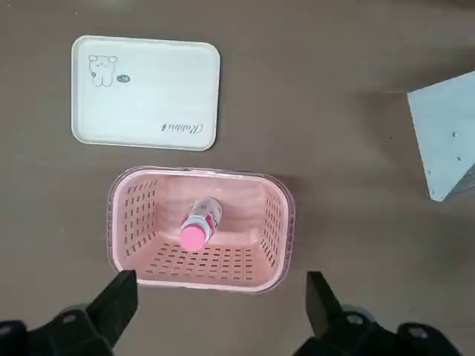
how far forward must the claw go to be level with the bottle at (201,225)
[millimeters] Tell me briefly.
=> Looks like 288mm.
If I'm the end effector, what's the offset to the pink basket at (201,285) from my fingertips, in millimeters? Tell me briefly.
=> It's 59mm left, 162mm down and 306mm forward.
How far laterally do the gripper fingers have to travel to be aligned with the bottle at (201,225), in millimeters? Tell me briefly.
=> That's 55mm left.
